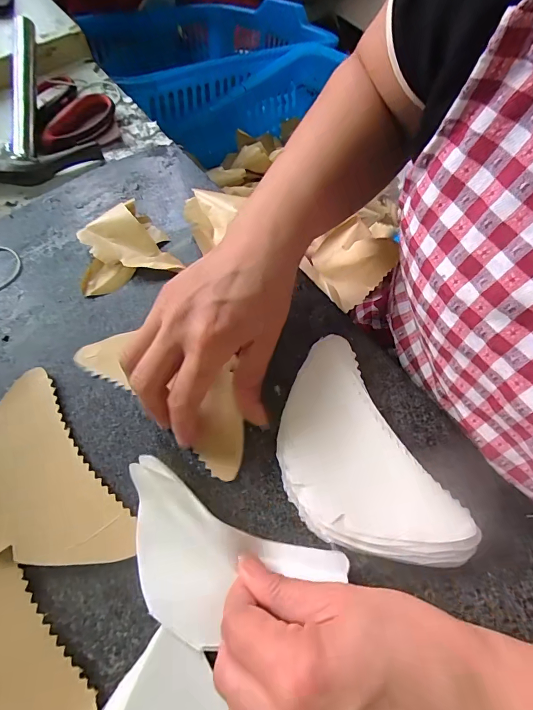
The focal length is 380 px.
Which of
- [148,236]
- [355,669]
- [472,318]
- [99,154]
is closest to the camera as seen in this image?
[355,669]

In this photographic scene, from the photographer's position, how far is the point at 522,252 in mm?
166

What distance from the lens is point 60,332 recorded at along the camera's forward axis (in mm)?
304

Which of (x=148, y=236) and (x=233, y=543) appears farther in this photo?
(x=148, y=236)

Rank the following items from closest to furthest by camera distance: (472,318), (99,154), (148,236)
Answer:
(472,318) < (148,236) < (99,154)

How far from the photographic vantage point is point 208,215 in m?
0.338

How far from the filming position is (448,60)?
0.204 meters

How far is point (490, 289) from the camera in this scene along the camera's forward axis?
0.179 metres

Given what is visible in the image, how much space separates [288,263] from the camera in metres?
0.248

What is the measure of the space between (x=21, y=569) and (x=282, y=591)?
0.518 feet

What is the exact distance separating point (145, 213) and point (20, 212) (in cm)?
11.8

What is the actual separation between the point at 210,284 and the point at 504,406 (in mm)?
177

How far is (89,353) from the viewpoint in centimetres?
29.4

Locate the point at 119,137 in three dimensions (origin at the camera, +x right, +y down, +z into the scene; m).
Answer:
(-0.166, -0.247, 0.429)

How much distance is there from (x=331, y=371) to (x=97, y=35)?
103.8 cm

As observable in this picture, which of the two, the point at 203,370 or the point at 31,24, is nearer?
the point at 203,370

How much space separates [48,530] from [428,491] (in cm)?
23.6

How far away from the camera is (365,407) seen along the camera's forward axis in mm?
261

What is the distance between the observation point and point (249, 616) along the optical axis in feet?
0.589

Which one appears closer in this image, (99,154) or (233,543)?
(233,543)

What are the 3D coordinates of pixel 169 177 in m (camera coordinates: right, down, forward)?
(-0.097, -0.177, 0.379)

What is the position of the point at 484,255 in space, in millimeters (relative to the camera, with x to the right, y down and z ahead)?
(103, -47, 179)

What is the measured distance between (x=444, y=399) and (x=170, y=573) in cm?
21.0
